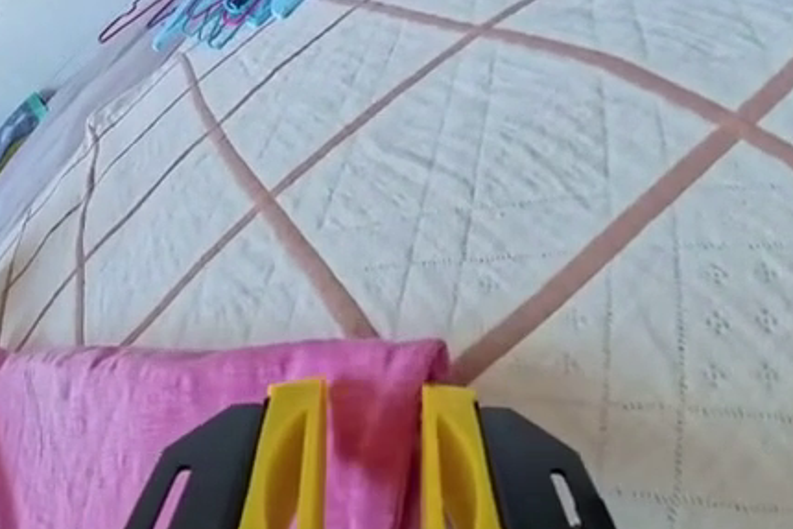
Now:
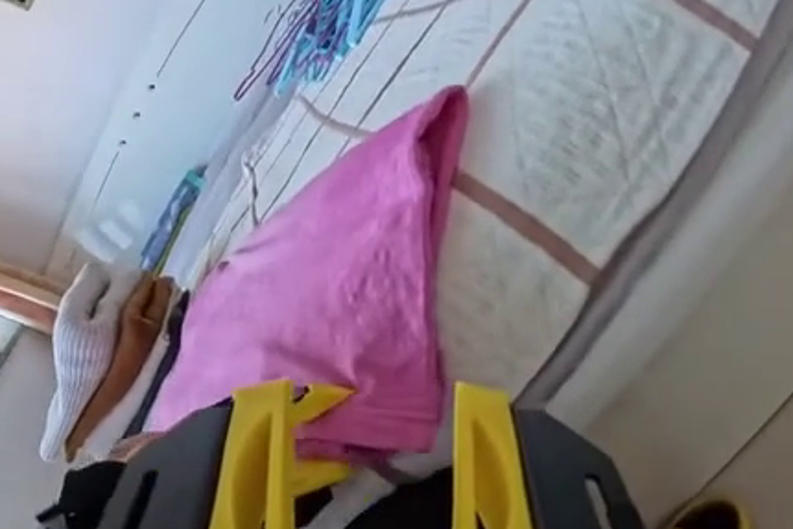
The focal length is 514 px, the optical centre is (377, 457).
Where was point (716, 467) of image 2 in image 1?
out of view
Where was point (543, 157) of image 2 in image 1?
out of view
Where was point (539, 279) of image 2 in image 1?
out of view
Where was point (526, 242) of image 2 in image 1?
out of view
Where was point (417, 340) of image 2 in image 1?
out of view
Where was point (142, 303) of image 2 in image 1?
out of view
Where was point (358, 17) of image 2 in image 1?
out of view
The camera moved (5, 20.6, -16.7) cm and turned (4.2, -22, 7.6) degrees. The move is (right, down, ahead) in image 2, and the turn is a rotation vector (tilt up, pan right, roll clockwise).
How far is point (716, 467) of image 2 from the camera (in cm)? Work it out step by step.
Match in image 1: out of view, so can't triangulate
Depth by eye ≈ 60.1 cm
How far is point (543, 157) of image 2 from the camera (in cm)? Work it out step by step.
Match in image 1: out of view, so can't triangulate
Depth by eye ≈ 25.7 cm
